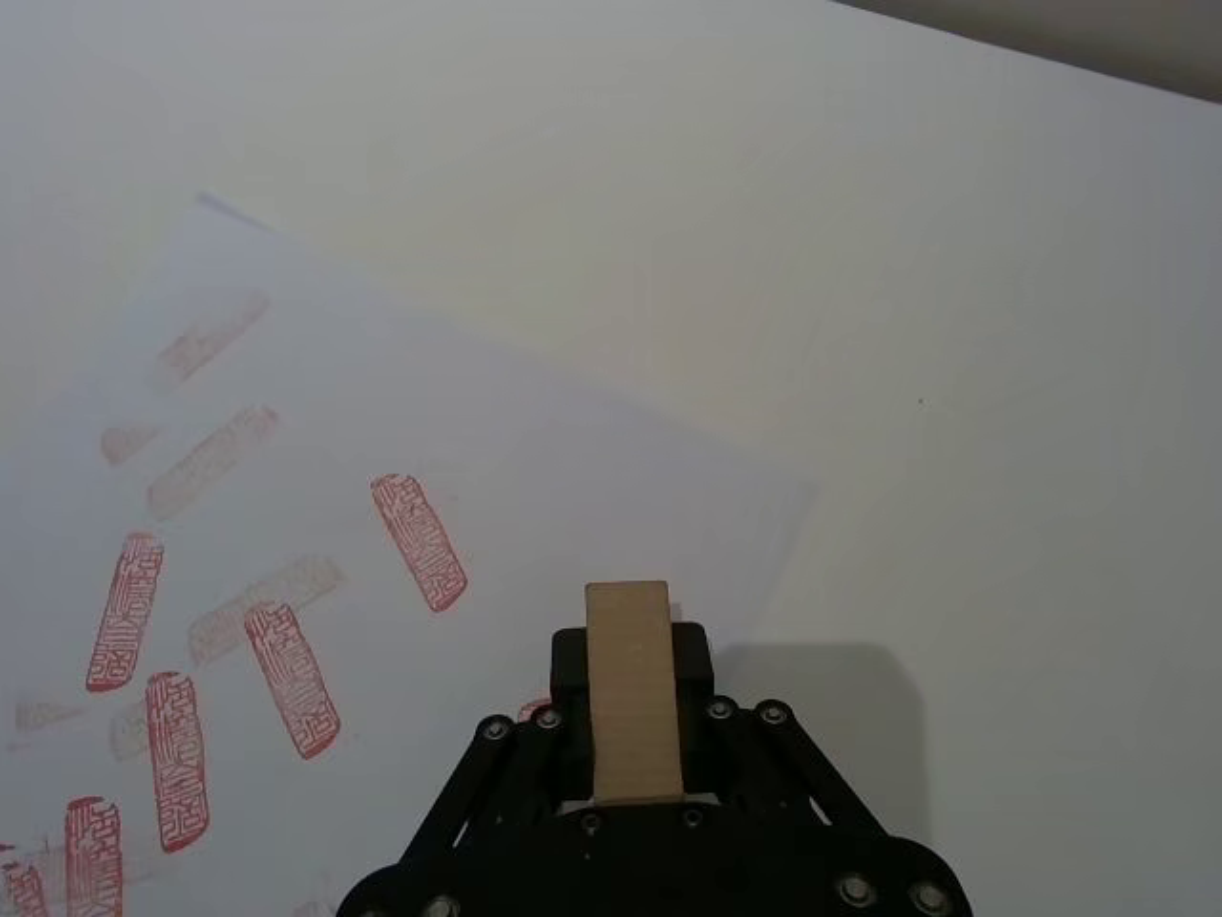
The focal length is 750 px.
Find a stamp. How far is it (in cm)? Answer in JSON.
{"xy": [413, 526], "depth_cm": 19.7}
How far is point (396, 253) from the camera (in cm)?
22.6
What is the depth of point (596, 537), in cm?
19.6
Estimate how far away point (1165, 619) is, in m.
0.19
